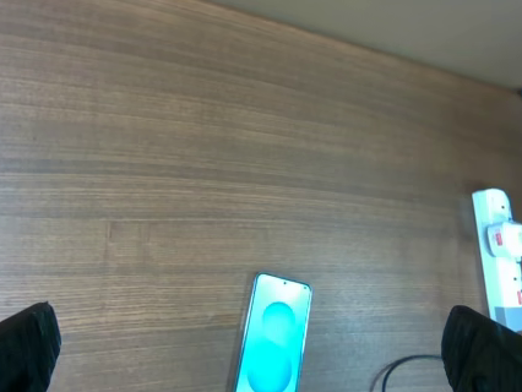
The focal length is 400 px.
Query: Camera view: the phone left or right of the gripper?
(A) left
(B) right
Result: B
